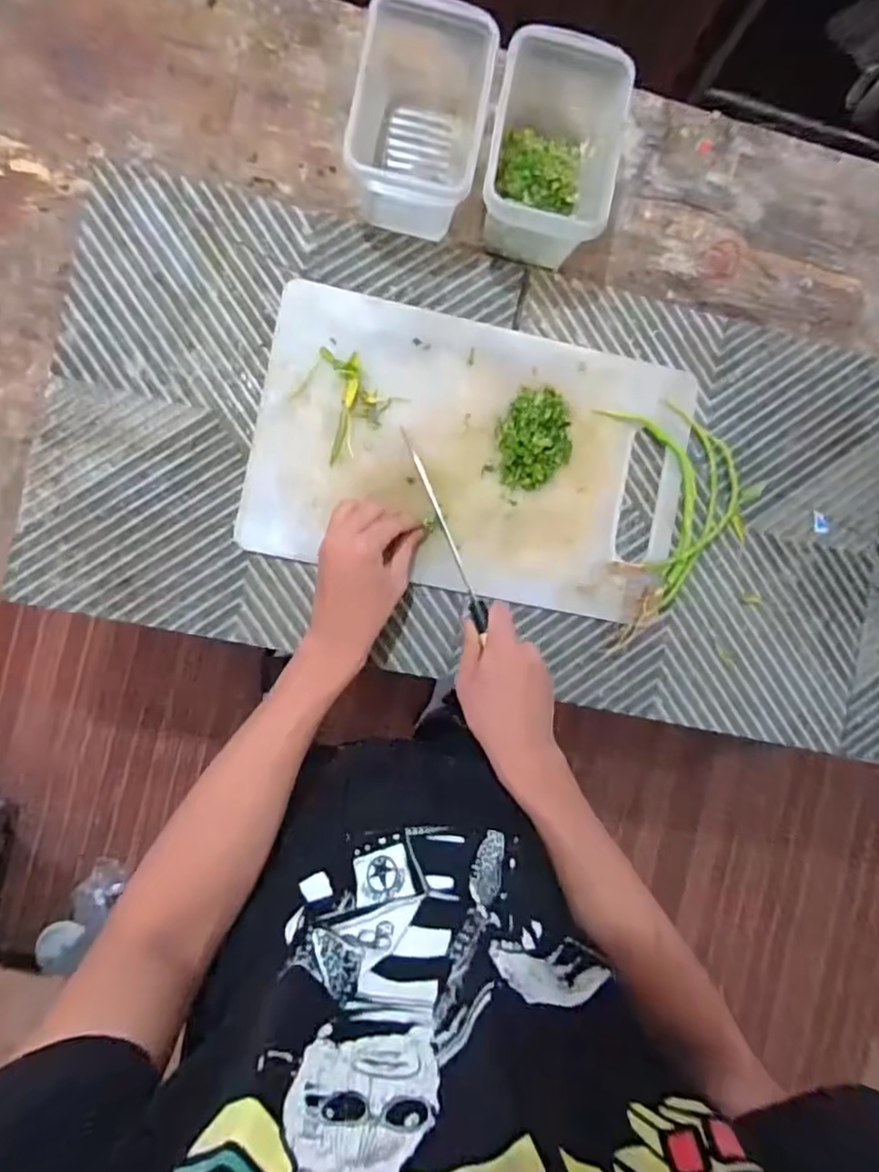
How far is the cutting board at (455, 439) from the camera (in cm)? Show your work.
Endpoints: (268, 357), (687, 443)
Physical size ≈ 39.4 cm
Apparent size = sqrt((687 - 268)^2 + (443 - 357)^2) = 428 px
Focal length ≈ 650 px
Depth = focal length * physical size / apparent size = 650 * 39.4 / 428 = 59.8 cm
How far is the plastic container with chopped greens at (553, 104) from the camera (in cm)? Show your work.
Endpoints: (577, 32), (531, 265)
Physical size ≈ 20.7 cm
Apparent size = sqrt((577 - 531)^2 + (265 - 32)^2) = 237 px
Depth = focal length * physical size / apparent size = 650 * 20.7 / 237 = 56.8 cm
